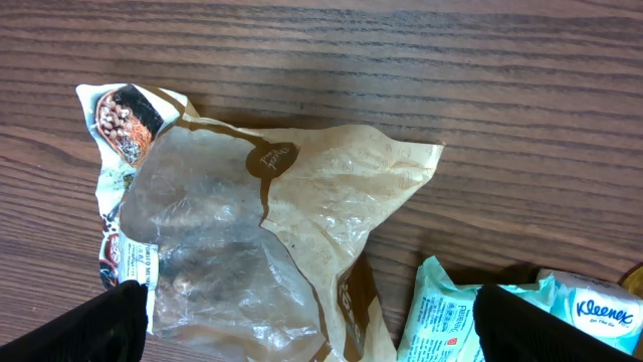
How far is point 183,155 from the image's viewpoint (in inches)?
5.90

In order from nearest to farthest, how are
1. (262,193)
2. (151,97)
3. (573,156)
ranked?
(262,193) → (151,97) → (573,156)

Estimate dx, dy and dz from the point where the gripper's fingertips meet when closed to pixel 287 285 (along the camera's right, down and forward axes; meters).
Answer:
(-0.013, 0.011, 0.048)

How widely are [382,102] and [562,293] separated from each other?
0.472 feet

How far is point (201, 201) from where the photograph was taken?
14.3 centimetres

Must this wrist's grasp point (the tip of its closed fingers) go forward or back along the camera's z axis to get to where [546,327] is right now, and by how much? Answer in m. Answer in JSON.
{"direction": "back", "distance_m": 0.027}

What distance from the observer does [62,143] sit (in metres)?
0.188

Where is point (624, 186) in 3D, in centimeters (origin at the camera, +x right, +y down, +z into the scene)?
(17.8, 0.4, 18.7)

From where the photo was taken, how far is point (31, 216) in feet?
0.652

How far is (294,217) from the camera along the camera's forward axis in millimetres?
131

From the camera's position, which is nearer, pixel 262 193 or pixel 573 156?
pixel 262 193

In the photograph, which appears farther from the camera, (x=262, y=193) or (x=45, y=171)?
(x=45, y=171)

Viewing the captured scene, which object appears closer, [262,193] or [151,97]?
[262,193]

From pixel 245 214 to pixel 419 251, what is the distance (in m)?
0.114

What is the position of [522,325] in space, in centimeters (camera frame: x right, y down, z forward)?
(4.6, 3.3, 7.3)

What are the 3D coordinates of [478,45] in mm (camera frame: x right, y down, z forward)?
(85, -71, 172)

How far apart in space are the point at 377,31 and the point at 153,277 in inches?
6.68

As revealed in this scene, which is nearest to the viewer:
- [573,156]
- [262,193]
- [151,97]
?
[262,193]

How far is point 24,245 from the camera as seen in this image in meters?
0.203

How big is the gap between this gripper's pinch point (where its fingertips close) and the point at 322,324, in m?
0.055

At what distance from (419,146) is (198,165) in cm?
11.6

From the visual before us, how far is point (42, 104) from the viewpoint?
7.22 inches

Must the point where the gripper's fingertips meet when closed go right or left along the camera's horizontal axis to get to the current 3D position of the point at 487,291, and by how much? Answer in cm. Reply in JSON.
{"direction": "right", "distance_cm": 4.7}

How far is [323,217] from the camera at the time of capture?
0.426 feet

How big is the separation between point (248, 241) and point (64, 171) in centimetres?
13.4

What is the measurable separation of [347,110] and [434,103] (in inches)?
1.90

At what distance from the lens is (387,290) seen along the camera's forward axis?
0.671ft
